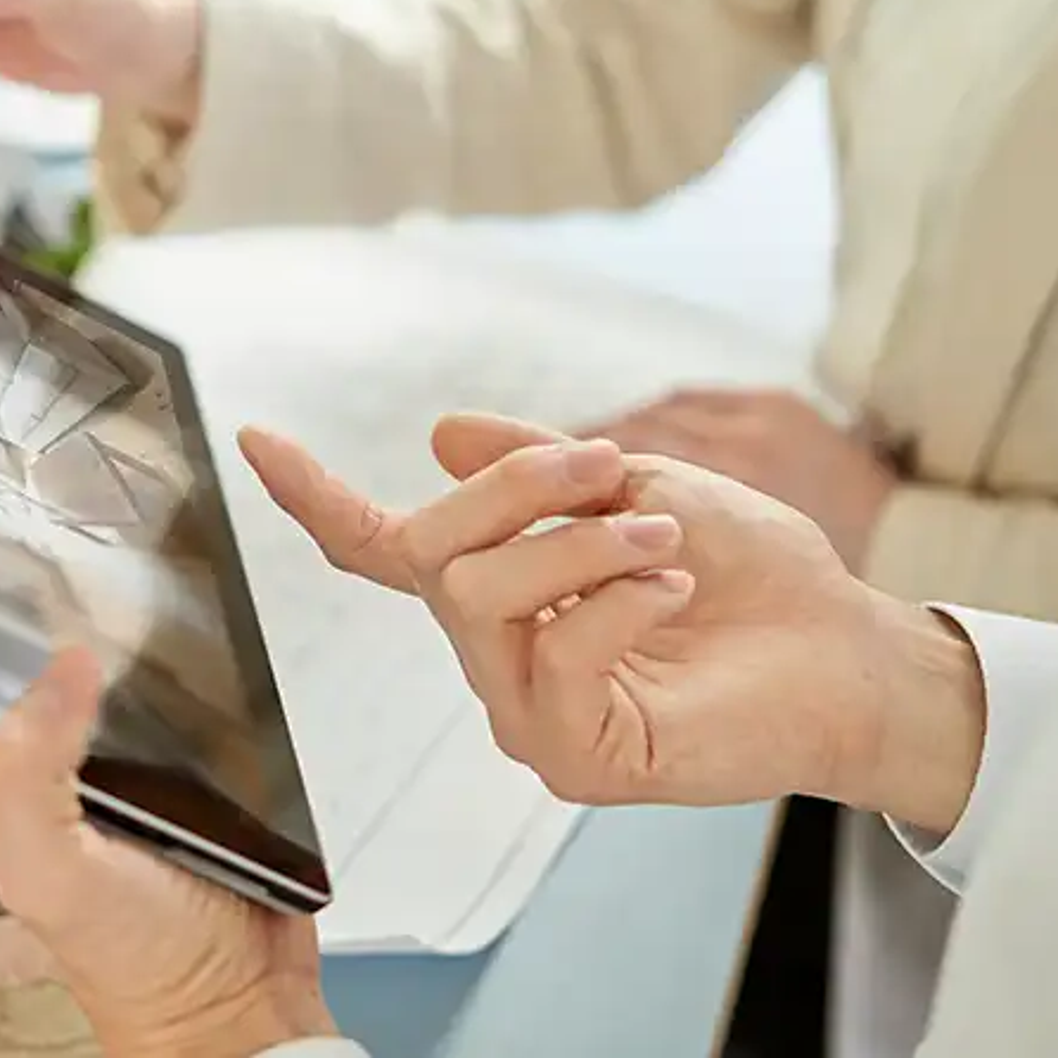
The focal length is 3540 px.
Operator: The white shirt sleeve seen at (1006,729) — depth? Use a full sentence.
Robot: The white shirt sleeve seen at (1006,729) sits 96.6cm from the camera.
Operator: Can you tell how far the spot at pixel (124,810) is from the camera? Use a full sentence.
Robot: From where the picture was taken, the spot at pixel (124,810) is about 86.3cm away.
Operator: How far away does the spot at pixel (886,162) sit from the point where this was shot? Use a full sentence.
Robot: Seen from the camera, the spot at pixel (886,162) lies at a depth of 115.4cm.
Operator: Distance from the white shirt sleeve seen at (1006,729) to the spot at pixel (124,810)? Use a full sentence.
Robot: Between the spot at pixel (124,810) and the white shirt sleeve seen at (1006,729), the distance is 25.8cm.
